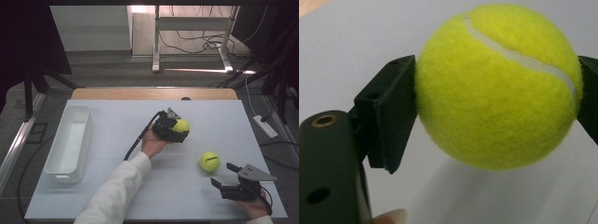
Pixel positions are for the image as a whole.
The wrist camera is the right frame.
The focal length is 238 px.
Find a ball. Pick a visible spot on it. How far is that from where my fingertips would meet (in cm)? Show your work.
Where the fingertips would meet: at (490, 82), depth ≈ 10.8 cm
Ball: at (499, 86), depth ≈ 6.3 cm
Forward = object depth − fingertip depth = 6.3 − 10.8 = -4.5 cm
Right of the fingertips ≈ 0.0 cm
Down from the fingertips ≈ 0.3 cm
Straight-line distance = √(forward² + right² + down²) = √((-4.5)² + 0.0² + 0.3²) = 4.5 cm
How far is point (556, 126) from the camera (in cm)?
7.1
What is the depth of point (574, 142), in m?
0.18
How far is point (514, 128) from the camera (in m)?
0.07
